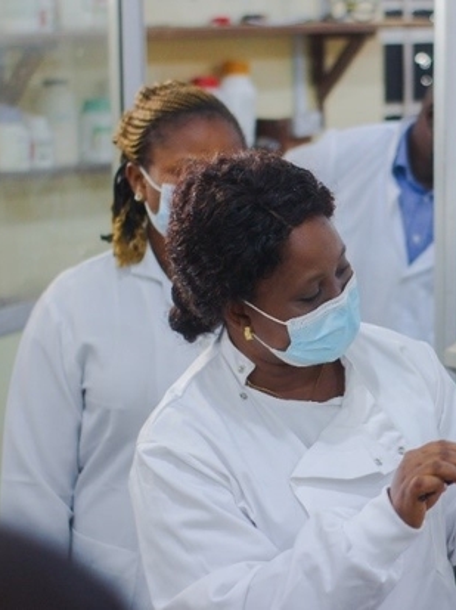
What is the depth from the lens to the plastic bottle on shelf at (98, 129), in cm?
411.3
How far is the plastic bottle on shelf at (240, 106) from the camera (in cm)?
537.1
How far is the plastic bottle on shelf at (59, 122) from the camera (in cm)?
409.0
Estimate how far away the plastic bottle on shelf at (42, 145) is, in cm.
400.0
